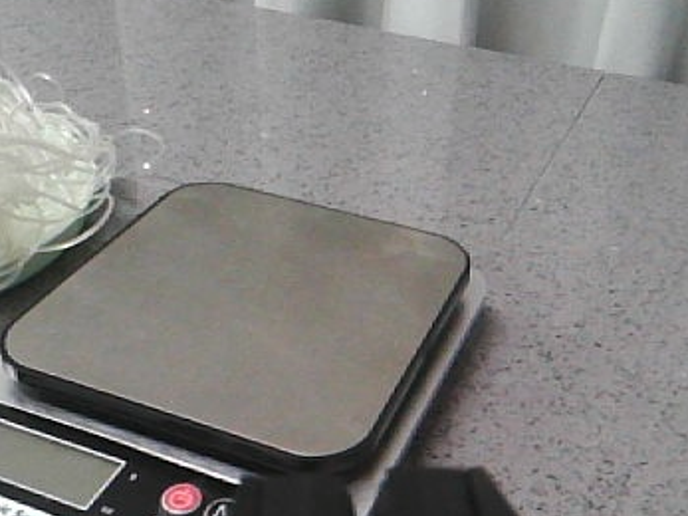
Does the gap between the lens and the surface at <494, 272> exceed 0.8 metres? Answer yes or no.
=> no
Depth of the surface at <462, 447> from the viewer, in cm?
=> about 35.2 centimetres
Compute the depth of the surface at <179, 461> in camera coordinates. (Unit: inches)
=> about 12.1 inches
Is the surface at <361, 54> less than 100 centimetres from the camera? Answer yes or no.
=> yes
